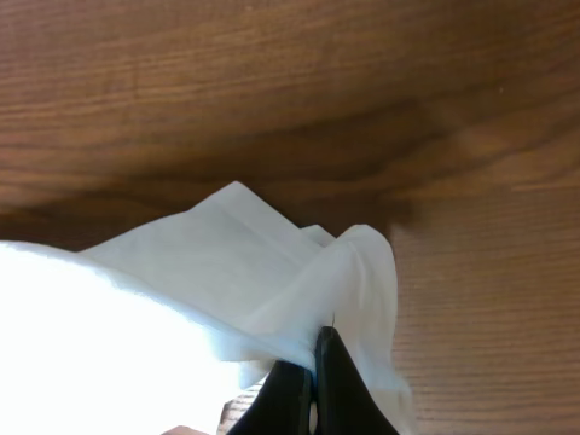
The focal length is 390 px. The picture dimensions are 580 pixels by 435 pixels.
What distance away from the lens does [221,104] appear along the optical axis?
0.272 m

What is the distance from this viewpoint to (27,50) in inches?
12.20

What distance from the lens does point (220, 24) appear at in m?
0.271

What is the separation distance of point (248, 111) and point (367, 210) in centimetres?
10.4

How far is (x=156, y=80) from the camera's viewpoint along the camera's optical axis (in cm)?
28.3

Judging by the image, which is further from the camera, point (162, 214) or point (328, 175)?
point (162, 214)

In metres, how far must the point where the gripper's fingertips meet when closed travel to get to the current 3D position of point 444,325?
0.173

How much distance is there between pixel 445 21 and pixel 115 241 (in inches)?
10.41

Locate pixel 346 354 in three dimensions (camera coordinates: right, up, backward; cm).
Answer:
(1.1, -2.7, -7.7)

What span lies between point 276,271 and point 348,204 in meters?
0.063

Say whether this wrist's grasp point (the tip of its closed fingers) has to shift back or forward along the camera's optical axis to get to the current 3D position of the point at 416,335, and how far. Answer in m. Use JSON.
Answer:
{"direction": "forward", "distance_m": 0.148}

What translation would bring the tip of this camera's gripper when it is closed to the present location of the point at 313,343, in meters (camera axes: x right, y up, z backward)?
(0.000, 0.007, 0.008)

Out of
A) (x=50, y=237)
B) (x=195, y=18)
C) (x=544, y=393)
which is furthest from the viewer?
(x=50, y=237)

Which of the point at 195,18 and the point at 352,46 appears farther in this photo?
the point at 195,18

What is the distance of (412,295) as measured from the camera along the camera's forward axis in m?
0.243

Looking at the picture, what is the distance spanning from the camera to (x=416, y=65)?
0.239 metres

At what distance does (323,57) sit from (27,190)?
9.67 inches

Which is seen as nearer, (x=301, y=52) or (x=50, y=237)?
(x=301, y=52)

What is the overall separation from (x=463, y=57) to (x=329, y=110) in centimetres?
8.8

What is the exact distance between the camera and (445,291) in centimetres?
23.8

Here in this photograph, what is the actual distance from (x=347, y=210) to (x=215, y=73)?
13.1 cm

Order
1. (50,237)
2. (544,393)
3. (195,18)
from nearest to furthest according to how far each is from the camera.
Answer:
(544,393)
(195,18)
(50,237)

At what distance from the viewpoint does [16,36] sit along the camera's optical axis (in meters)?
0.312

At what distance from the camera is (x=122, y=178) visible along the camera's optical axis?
0.957ft

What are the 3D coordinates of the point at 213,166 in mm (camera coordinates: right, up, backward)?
(-52, 35, -274)

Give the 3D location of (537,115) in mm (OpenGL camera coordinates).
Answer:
(147, 61, -222)

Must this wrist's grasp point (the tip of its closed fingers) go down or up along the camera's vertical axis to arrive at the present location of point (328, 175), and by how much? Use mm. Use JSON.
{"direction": "up", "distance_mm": 62}
